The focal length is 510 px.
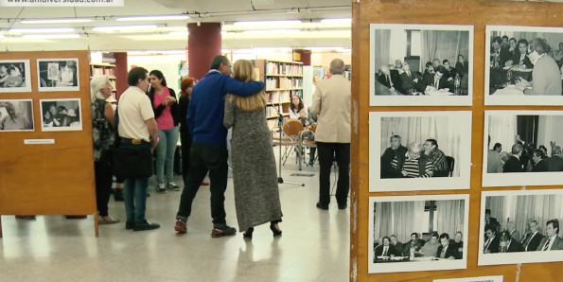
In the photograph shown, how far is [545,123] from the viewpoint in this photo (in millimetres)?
2053

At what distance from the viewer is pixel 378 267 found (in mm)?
2070

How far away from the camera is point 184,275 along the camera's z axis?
149 inches

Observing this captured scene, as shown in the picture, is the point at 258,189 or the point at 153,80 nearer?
the point at 258,189

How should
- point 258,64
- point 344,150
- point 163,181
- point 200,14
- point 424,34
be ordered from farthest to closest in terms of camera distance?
1. point 258,64
2. point 200,14
3. point 163,181
4. point 344,150
5. point 424,34

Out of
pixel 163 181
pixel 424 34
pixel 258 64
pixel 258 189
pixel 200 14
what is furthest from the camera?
pixel 258 64

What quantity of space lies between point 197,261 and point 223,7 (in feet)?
22.9

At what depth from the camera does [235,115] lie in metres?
4.32

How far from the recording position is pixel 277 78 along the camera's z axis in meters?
13.7

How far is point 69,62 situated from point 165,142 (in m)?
2.31

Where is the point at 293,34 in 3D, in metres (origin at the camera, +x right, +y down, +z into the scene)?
(0.39, -3.31, 15.97)

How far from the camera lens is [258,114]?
4.33m

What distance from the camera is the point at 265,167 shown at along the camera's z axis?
14.3 ft

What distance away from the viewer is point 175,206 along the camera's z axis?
19.6 ft

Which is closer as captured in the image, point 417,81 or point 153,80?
point 417,81

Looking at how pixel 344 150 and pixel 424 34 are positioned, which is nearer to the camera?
pixel 424 34

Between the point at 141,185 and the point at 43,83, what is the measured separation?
47.8 inches

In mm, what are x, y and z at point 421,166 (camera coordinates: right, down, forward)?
(559, 100, 2021)

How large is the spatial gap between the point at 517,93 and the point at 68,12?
1161 cm

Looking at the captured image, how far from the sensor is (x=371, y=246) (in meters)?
2.06

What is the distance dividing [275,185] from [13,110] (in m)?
2.34

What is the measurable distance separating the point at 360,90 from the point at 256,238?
117 inches

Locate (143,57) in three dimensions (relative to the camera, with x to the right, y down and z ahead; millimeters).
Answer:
(-5586, -3395, 21174)
